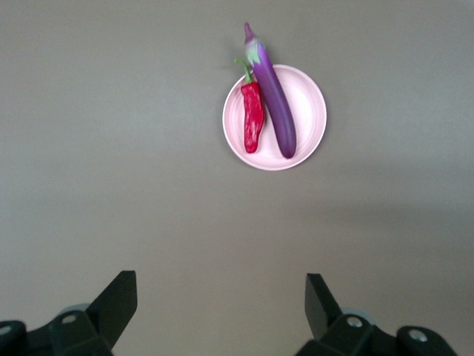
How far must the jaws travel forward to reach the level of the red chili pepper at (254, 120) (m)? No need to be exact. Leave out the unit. 0.39
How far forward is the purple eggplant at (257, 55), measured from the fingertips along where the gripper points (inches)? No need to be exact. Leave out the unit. 14
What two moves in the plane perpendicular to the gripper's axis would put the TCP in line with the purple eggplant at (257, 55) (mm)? right by 41 / up by 250
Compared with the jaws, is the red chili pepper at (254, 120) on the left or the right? right
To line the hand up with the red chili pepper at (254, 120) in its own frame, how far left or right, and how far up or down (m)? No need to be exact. right by 0.04 / up by 0.14
